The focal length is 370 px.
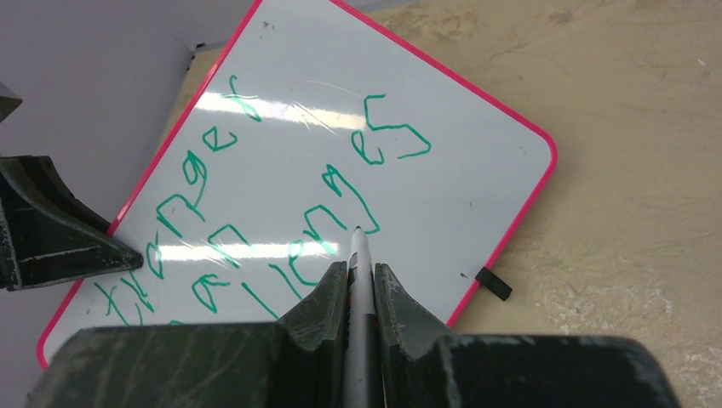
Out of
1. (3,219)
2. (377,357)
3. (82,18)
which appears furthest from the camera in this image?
(82,18)

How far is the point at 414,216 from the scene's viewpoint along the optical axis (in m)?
0.318

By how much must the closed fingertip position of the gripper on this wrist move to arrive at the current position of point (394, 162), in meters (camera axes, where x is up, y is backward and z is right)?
(0.066, -0.171, 0.025)

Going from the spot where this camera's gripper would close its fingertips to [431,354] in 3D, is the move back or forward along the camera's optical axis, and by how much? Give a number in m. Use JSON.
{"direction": "back", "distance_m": 0.108}

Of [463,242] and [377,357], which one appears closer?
[377,357]

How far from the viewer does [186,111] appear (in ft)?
1.079

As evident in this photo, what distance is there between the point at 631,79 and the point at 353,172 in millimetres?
270

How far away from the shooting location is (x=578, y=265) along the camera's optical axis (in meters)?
0.309

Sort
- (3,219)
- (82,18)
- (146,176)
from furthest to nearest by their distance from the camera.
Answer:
(82,18) > (146,176) > (3,219)

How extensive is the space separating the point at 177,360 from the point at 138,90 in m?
0.888

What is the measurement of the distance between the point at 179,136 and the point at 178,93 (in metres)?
0.518

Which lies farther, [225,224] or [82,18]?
[82,18]

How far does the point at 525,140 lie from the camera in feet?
1.029

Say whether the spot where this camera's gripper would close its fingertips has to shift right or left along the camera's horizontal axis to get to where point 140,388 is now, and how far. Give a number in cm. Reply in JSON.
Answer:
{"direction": "left", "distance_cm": 1.8}

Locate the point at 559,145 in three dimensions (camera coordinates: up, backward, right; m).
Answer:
(0.060, -0.349, 0.182)

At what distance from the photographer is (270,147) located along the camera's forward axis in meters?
0.325

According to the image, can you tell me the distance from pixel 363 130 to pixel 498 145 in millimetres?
115

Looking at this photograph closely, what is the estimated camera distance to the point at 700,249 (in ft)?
0.897

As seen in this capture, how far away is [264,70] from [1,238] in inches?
9.29

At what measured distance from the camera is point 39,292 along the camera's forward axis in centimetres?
64.8

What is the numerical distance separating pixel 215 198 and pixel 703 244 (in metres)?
0.392

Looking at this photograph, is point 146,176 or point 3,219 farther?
point 146,176

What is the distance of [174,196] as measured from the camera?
0.329 m

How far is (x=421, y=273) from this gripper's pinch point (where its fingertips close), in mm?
179

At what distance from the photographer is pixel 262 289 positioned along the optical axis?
1.062 ft

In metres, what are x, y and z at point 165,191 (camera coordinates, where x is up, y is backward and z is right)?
(0.016, -0.329, -0.181)

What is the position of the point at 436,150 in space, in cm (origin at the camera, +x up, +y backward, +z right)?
(5.0, -31.7, 5.8)
